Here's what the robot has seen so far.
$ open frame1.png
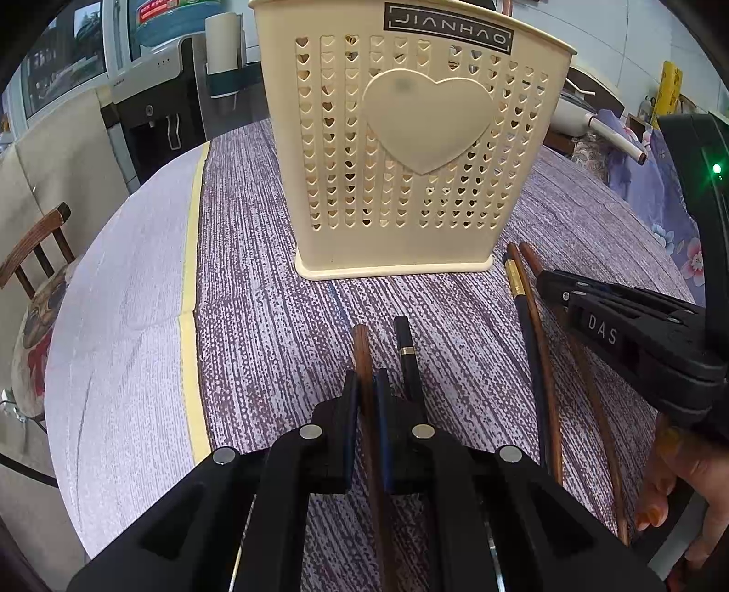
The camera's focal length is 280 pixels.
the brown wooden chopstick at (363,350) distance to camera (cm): 14
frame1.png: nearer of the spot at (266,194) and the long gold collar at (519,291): long gold collar at (519,291)
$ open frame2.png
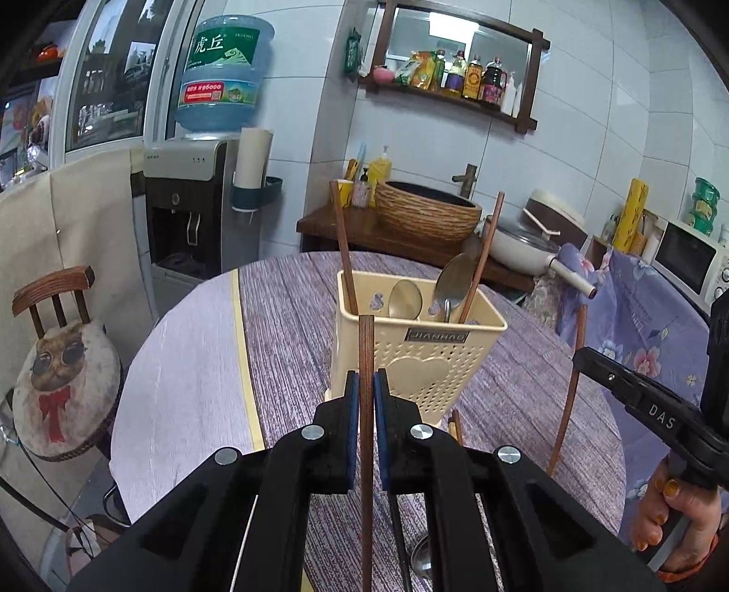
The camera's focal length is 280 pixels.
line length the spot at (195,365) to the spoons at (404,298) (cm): 26
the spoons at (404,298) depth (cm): 27
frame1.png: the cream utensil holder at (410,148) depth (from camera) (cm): 11
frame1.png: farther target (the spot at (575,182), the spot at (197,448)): spot at (575,182)
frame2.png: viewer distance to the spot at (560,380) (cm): 40
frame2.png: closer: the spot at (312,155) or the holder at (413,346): holder at (413,346)
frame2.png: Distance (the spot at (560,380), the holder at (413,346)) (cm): 38
